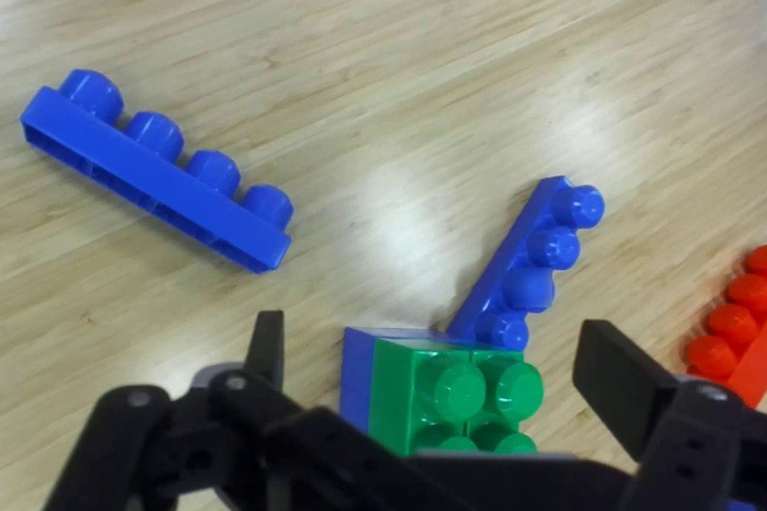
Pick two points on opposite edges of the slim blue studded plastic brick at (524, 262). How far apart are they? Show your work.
Real span ≈ 3.8 cm
Endpoints: (499, 247), (552, 279)
Apparent span = sqrt((552 - 499)^2 + (279 - 247)^2) = 62 px
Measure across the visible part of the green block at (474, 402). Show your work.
Real span ≈ 7.8 cm
Endpoints: (371, 394), (538, 407)
Apparent span = sqrt((538 - 371)^2 + (407 - 394)^2) = 168 px
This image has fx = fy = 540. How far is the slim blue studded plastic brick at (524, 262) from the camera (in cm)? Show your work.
Depth = focal length * real span / apparent span = 540 * 3.8 / 62 = 33.1 cm
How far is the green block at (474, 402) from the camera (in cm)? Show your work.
Depth = focal length * real span / apparent span = 540 * 7.8 / 168 = 25.1 cm
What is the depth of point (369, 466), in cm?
8.4
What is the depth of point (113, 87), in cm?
23.7
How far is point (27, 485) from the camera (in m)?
0.26
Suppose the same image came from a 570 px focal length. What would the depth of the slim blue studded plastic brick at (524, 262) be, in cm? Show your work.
Depth = focal length * real span / apparent span = 570 * 3.8 / 62 = 34.9 cm
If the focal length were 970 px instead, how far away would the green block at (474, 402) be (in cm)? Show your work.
Depth = focal length * real span / apparent span = 970 * 7.8 / 168 = 45.0 cm
